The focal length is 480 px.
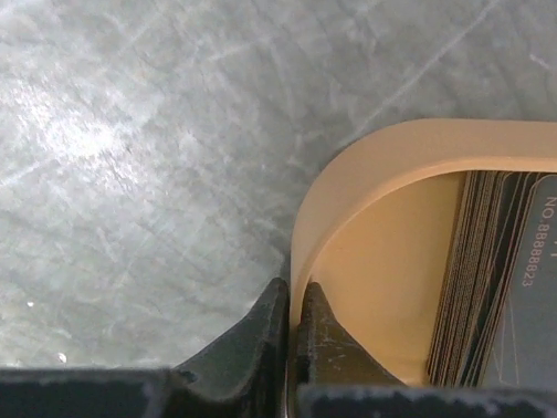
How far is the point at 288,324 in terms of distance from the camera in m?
0.112

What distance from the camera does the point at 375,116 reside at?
0.135 meters

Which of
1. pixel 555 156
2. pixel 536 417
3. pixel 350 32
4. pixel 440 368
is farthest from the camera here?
pixel 440 368

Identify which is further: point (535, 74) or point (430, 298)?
point (430, 298)

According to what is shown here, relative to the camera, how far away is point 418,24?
0.411 feet

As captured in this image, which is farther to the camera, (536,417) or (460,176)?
(460,176)

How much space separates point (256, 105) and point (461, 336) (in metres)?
0.090

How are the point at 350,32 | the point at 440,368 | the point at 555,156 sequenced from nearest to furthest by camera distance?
the point at 555,156, the point at 350,32, the point at 440,368

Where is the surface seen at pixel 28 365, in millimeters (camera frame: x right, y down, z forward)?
(-83, 52, 163)

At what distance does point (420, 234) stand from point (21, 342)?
0.132m

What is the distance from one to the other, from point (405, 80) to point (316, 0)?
3.2cm

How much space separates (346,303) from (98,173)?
0.277 ft

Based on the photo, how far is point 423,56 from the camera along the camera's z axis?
0.129m

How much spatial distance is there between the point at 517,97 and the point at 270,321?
0.095 metres

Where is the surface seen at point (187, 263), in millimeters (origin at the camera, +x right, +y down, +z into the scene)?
(-28, 17, 150)

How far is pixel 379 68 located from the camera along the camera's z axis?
0.129m

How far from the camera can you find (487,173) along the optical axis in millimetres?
121

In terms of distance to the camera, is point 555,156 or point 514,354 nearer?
point 555,156

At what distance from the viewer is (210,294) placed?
6.11 inches

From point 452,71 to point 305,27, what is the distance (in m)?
0.042

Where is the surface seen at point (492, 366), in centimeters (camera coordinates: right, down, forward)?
(6.4, 4.7, 13.5)

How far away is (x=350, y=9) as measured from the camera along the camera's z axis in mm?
123

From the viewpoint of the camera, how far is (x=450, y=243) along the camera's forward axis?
144mm
